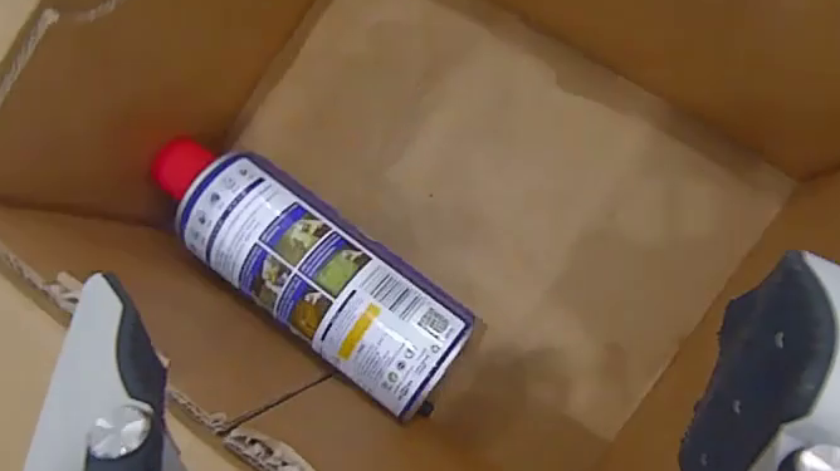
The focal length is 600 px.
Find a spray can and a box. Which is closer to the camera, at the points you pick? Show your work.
Spray can: at (320, 278), depth ≈ 28.9 cm
Box: at (663, 21), depth ≈ 25.3 cm
Compare the depths: 25.3 < 28.9
Closer: box
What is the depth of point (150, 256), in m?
0.307
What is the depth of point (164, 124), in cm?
31.5
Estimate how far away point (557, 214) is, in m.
0.337
